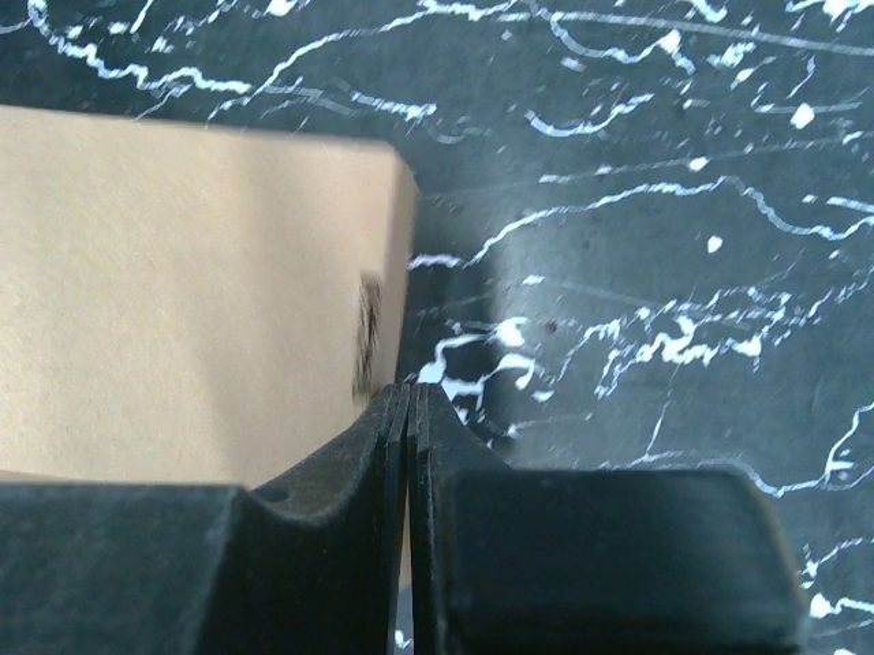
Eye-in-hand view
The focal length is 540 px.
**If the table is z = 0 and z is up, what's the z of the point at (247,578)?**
It's 0.148 m up.

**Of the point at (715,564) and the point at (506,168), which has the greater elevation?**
The point at (715,564) is higher.

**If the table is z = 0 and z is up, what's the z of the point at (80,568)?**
Its height is 0.153 m.

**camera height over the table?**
It's 0.182 m up.

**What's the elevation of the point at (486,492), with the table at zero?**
Its height is 0.147 m.

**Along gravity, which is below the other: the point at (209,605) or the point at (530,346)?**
The point at (530,346) is lower.

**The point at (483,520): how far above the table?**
It's 0.148 m up.

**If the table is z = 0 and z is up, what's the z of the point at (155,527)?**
Its height is 0.151 m.

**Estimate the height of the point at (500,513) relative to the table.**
It's 0.148 m up.

